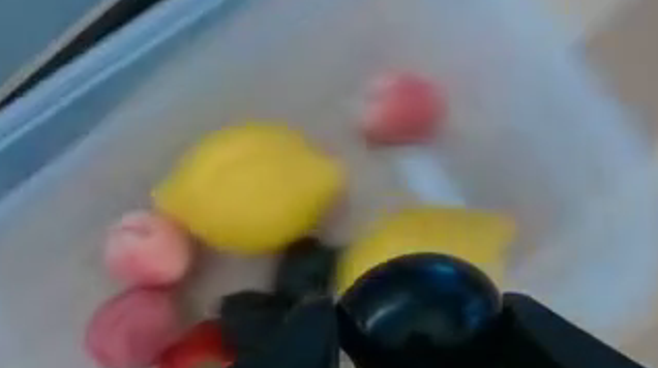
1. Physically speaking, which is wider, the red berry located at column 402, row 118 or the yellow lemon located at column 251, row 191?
yellow lemon
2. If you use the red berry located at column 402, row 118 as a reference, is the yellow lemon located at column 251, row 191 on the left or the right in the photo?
left
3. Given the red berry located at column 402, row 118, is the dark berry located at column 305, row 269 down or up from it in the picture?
down
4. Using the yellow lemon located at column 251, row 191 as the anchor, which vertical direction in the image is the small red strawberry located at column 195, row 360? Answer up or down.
down
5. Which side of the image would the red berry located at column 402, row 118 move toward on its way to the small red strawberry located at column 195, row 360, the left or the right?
left
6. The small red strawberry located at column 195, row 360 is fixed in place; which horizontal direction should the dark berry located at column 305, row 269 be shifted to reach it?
left
